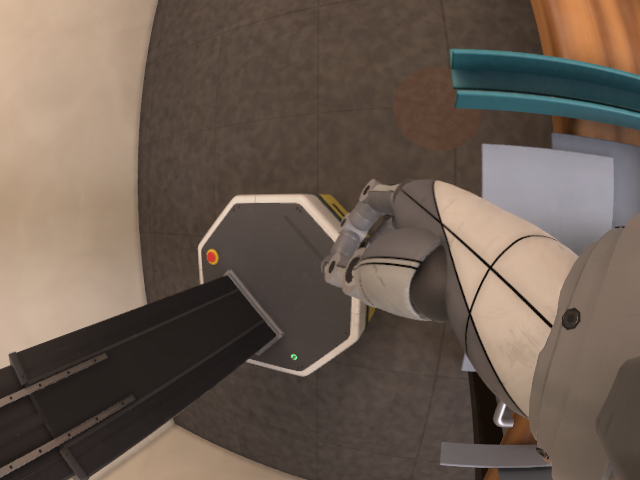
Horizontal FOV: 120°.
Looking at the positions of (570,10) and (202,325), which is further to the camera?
(202,325)

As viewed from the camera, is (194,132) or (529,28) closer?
(529,28)

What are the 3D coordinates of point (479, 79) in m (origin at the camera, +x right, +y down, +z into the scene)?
(0.123, -0.124, 0.191)

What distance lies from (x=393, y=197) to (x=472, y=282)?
0.082 metres

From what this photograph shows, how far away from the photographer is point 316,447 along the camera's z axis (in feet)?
3.893

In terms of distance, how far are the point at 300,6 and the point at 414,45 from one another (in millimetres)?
481

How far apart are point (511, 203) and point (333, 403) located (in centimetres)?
115.3

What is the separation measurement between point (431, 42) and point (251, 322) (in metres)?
1.027

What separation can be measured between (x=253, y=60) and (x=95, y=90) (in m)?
0.784

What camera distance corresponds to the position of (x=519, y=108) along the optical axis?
179 millimetres

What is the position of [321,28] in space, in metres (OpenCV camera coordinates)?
(0.005, -0.770, 0.929)

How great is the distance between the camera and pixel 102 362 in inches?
16.47

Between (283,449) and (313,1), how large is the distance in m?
1.986

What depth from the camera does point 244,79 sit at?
1.067 metres

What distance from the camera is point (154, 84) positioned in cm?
125.7

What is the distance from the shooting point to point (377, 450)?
3.529 ft

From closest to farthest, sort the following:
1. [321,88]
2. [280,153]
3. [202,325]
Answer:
[202,325]
[321,88]
[280,153]

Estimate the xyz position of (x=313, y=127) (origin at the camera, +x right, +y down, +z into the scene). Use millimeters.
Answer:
(-22, -384, 995)

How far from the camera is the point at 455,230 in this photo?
3.17 inches

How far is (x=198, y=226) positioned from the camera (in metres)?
1.237

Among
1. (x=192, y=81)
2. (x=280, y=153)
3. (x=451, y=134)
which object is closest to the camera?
(x=451, y=134)

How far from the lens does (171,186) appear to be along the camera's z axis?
1273 mm
